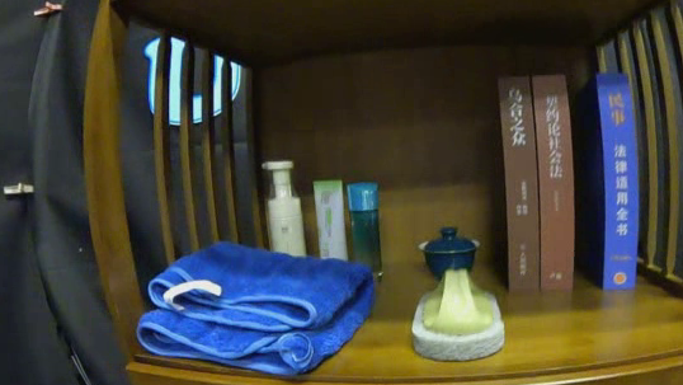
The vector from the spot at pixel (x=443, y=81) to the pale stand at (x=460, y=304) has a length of 39.8 cm.
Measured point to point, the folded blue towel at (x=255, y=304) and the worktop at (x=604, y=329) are 28.6 cm apart.
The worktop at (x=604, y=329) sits 27.0 cm from the camera.
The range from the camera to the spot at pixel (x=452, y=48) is 55.6 cm.
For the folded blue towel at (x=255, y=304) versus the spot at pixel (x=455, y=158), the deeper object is the spot at pixel (x=455, y=158).
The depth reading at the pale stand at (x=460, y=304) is 28.0 cm.
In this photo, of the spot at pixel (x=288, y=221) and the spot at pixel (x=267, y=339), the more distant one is the spot at pixel (x=288, y=221).
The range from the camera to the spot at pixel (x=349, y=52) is 58.1 cm.
